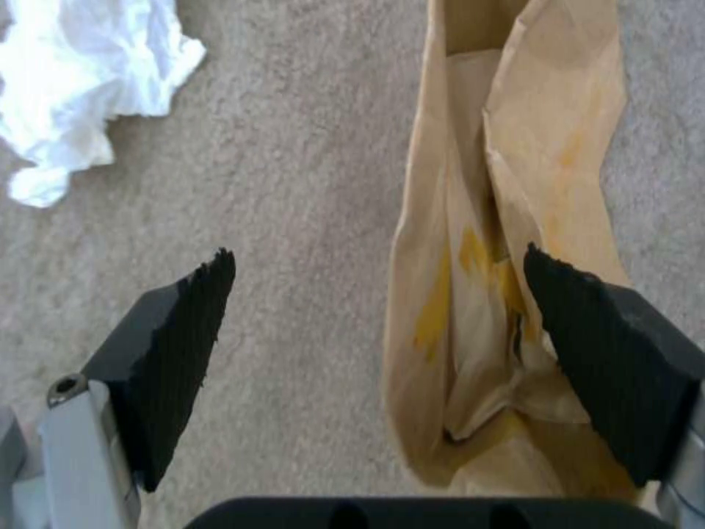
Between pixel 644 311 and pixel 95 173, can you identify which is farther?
pixel 95 173

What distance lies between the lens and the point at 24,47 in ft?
0.513

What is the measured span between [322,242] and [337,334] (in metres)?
0.034

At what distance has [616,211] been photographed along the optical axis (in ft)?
0.579

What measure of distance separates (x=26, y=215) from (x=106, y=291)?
5.0 cm

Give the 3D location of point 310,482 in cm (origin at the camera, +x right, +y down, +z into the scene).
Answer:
(-2.0, 7.5, 16.1)

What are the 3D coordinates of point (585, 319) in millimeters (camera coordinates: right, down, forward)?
(63, 12, 97)

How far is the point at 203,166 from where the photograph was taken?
17.7 centimetres

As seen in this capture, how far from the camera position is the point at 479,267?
0.508 ft

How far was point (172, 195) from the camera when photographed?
0.175m

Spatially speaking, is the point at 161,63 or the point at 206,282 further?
the point at 161,63

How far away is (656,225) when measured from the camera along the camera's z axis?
0.176 metres

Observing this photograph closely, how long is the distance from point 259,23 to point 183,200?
0.080m

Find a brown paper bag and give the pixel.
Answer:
[507, 220]

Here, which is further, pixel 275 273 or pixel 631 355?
pixel 275 273

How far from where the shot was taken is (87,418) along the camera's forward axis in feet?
0.208

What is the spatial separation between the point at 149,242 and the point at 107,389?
0.118 metres

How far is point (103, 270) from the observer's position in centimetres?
17.1
